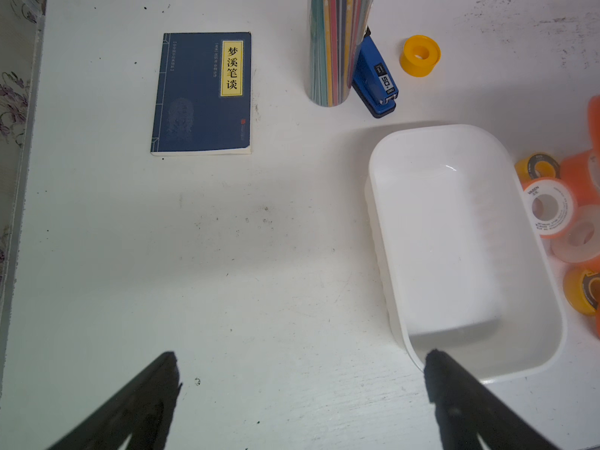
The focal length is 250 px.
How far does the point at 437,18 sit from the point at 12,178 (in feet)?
2.133

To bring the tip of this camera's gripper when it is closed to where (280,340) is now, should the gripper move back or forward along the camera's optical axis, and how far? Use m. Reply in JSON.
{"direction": "forward", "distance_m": 0.191}

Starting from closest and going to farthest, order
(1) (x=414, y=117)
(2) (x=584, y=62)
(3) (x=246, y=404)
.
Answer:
(3) (x=246, y=404) → (1) (x=414, y=117) → (2) (x=584, y=62)

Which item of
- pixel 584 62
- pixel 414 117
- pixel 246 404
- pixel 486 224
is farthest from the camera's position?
pixel 584 62

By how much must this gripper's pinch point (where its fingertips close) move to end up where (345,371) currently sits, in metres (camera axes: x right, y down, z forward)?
(0.046, 0.102, 0.183)

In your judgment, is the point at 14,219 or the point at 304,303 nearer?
the point at 304,303

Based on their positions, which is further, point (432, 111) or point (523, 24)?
point (523, 24)

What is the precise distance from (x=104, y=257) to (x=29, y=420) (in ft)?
0.528

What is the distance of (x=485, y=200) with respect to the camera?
0.302 meters

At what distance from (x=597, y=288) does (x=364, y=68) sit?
1.257 feet

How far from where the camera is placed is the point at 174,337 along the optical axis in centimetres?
28.7

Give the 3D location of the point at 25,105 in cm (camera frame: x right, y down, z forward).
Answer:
(-42.9, -17.5, 41.0)

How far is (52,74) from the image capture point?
36.7 centimetres

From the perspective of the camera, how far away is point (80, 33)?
38.5cm

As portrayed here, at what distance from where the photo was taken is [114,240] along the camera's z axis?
312 mm

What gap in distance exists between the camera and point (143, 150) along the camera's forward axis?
0.340m

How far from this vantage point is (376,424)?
0.267 m

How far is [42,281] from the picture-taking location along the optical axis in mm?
301

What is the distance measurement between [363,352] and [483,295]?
0.524 feet

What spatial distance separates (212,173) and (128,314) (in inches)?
7.09

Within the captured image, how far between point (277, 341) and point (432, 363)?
22.3 cm

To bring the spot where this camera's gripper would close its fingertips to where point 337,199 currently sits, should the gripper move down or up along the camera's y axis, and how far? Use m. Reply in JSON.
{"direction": "up", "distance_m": 0.081}

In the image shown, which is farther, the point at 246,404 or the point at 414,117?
the point at 414,117

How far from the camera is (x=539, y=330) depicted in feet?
0.828

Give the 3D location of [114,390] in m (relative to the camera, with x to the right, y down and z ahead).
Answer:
(-0.194, 0.162, 0.275)

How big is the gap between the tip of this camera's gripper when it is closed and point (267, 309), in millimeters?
207

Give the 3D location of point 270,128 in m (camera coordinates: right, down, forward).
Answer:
(-0.041, -0.125, 0.350)
